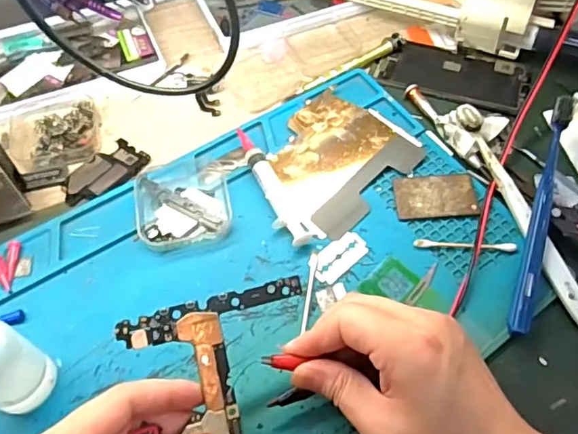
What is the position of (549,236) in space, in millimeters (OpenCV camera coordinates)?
(182, 13, 356)

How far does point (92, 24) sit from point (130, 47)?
5.5 centimetres

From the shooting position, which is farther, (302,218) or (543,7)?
(543,7)

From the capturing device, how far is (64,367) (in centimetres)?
34.7

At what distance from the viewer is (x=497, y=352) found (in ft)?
1.088

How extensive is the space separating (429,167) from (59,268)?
274 mm

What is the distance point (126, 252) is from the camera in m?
0.385

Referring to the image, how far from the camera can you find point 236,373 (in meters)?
0.337

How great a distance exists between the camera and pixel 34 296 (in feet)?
1.221

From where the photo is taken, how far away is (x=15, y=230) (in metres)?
0.399

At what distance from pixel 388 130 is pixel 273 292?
18.1 cm

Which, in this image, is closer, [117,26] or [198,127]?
[198,127]

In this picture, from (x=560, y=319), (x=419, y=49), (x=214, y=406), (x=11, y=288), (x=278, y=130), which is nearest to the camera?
(x=214, y=406)

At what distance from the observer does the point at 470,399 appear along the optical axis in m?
0.257

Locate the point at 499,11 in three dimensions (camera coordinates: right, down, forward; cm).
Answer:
(18.2, -17.8, 43.1)

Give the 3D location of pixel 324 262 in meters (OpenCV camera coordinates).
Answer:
(0.027, 0.030, 0.371)

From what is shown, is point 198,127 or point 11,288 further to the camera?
point 198,127

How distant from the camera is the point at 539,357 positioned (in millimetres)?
329

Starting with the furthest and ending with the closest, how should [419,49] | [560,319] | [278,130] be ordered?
[419,49]
[278,130]
[560,319]

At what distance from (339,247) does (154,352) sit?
5.34 inches

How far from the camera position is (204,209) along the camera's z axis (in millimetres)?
392

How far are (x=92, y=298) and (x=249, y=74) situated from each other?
0.755 ft

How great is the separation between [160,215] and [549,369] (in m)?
0.277
